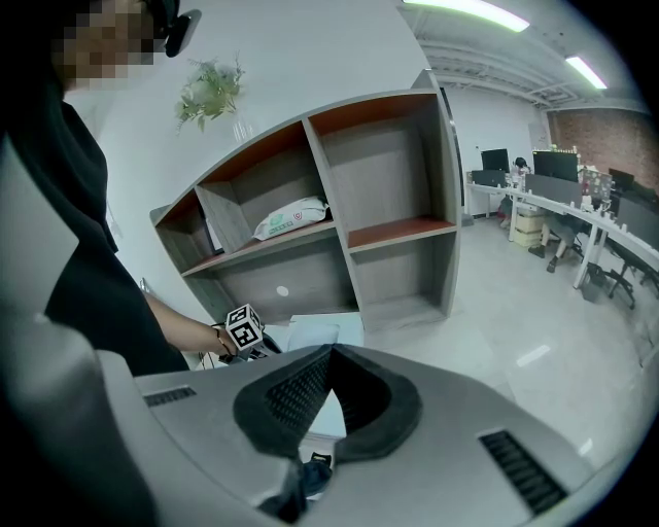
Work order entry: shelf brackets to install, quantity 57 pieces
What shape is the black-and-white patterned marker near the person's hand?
It is shaped like a cube.
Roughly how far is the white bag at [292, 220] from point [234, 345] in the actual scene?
327 millimetres
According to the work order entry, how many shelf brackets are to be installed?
57 pieces
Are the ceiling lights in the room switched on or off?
The ceiling lights are switched on.
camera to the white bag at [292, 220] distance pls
335 millimetres
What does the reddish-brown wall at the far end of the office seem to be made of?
Brick
